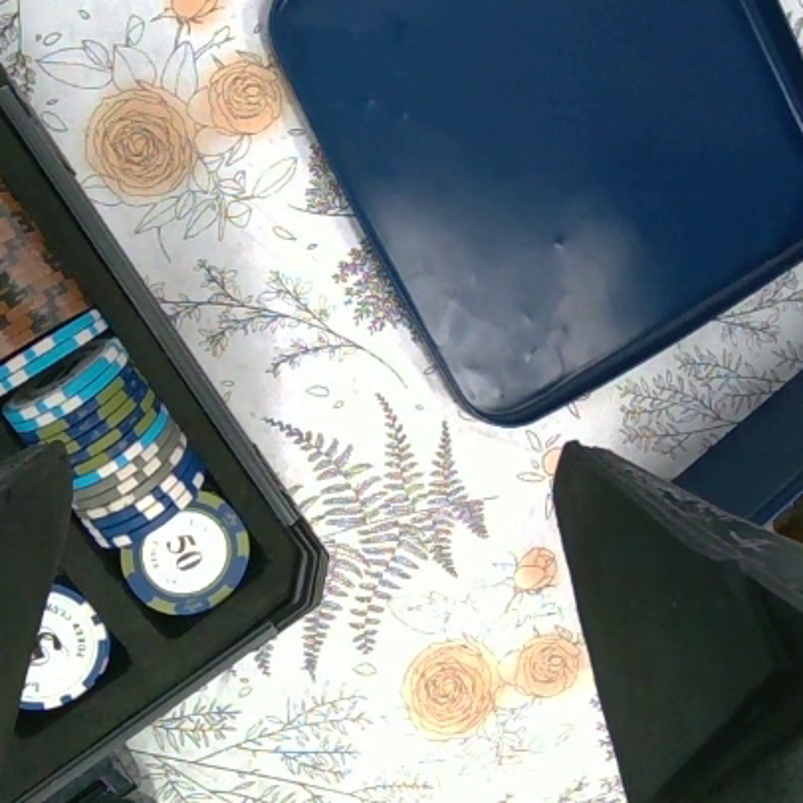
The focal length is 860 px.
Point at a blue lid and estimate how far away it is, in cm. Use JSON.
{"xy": [558, 135], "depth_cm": 32.9}
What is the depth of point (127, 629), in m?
0.261
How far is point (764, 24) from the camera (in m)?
0.339
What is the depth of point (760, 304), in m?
0.348
